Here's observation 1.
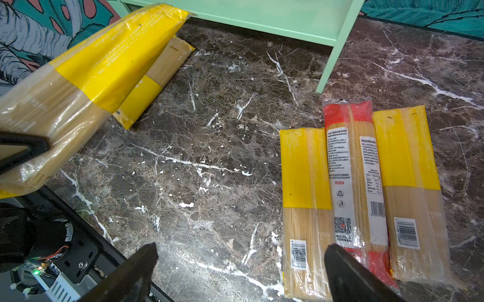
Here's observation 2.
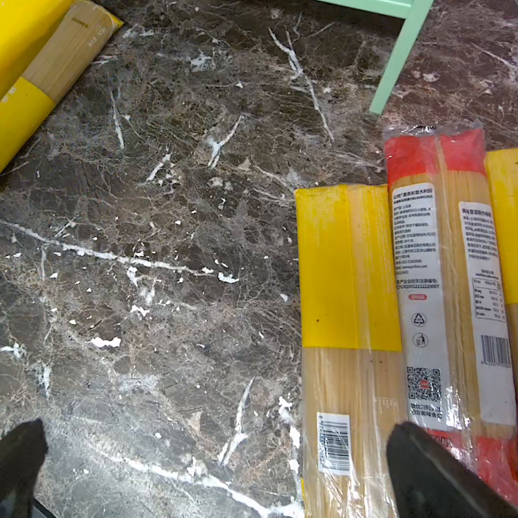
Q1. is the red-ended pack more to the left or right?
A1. right

